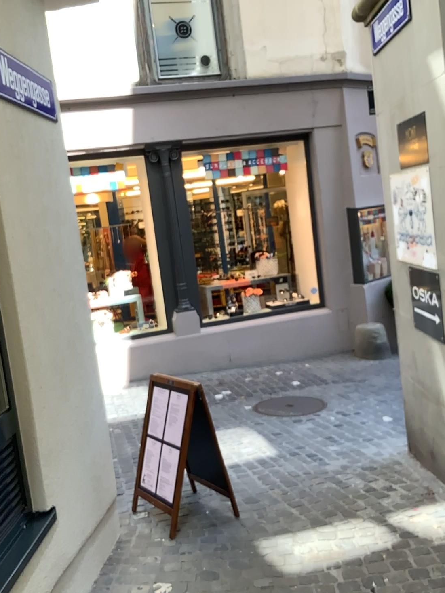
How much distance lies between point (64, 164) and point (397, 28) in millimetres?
2072

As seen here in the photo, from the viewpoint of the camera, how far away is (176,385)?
3965 mm

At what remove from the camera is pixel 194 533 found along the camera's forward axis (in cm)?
358

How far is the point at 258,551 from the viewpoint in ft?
10.9

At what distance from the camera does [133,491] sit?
13.0 ft

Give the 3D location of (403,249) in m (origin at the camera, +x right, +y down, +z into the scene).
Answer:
(1.12, -0.29, 4.00)

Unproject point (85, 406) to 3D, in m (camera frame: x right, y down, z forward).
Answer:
(-0.71, 0.57, 3.39)

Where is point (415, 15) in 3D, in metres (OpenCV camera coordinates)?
(1.02, -1.49, 3.41)

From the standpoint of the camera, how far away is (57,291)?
3159 mm

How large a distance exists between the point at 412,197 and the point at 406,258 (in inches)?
15.1

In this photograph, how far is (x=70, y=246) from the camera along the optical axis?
11.1 feet

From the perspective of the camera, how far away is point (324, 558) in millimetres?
3182

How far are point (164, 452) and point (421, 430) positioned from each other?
1700mm

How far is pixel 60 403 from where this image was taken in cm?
298

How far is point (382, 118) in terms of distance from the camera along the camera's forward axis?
426 cm
